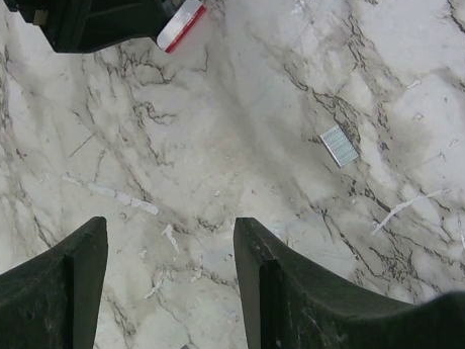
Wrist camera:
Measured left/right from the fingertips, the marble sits 10.7 centimeters right.
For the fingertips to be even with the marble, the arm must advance 11.3 centimeters.
